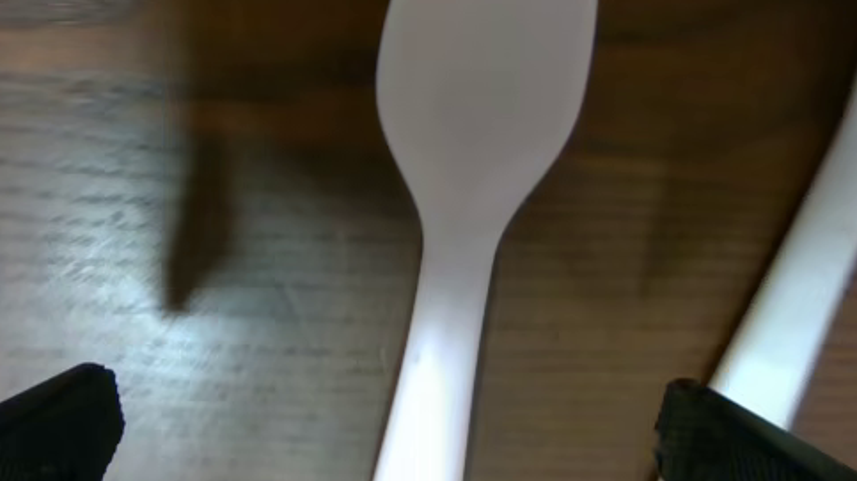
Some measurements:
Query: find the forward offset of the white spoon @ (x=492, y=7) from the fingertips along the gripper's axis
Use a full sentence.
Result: Along the gripper's pointing direction, the white spoon @ (x=492, y=7) lies ahead of the fingertips by 1.0 in.
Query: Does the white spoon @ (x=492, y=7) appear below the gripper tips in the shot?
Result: No.
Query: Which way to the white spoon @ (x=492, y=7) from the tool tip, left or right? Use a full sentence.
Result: Relative to my fingers, the white spoon @ (x=492, y=7) is on my right.
